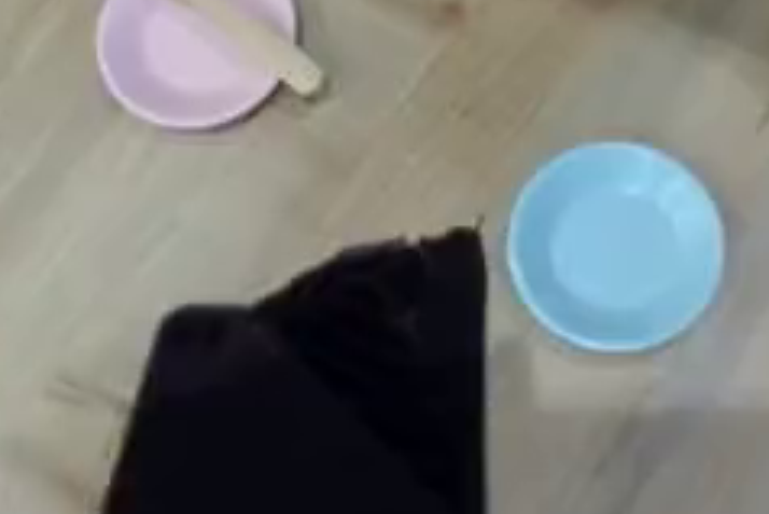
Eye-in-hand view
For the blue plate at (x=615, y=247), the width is 7.8 cm.
